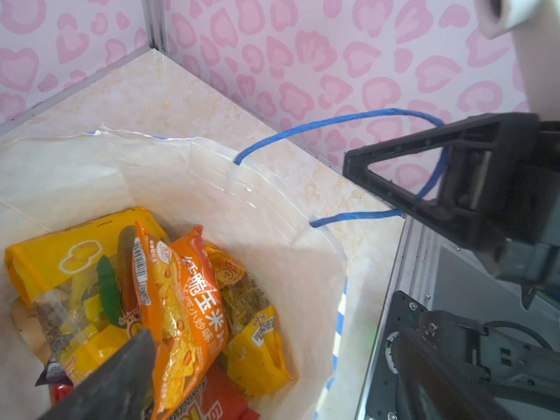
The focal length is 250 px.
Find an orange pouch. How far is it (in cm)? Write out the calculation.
Location: (181, 303)
Endpoints: (142, 323), (223, 313)
Size in pixels = √((223 - 142)² + (323 - 313)²) = 82 px
True size ≈ 7.0 cm
Distance from the camera = focal length · true size / size in pixels = 250 · 7.0 / 82 = 21.3 cm
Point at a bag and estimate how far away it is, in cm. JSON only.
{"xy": [24, 189], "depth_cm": 18.5}
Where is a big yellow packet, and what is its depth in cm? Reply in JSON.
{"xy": [254, 350], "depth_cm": 26.2}
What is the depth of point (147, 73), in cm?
57.1
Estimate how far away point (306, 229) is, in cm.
19.8
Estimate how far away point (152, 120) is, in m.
0.518
